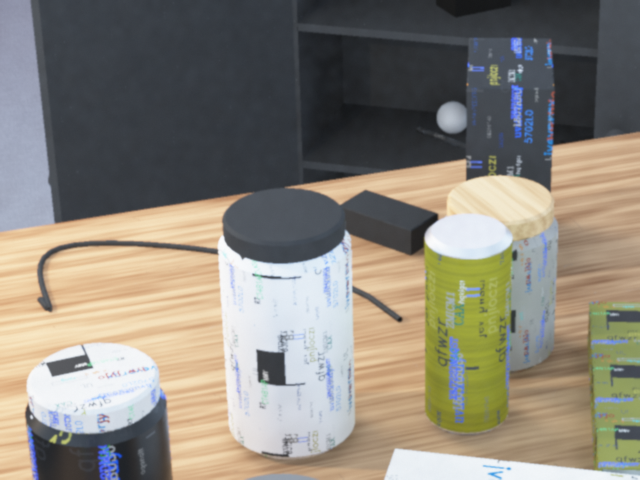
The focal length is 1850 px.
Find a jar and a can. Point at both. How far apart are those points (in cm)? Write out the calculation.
Jar: at (98, 416), depth ~ 95.3 cm
Can: at (467, 323), depth ~ 112.0 cm
Offset across the image ~ 20.8 cm
Depth offset = 112.0 - 95.3 = 16.7 cm
Total distance = sqrt(offset across the image**2 + depth offset**2) = sqrt(20.8**2 + 16.7**2) = 26.7 cm
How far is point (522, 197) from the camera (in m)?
1.198
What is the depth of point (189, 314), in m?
1.307
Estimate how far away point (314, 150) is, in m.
2.267
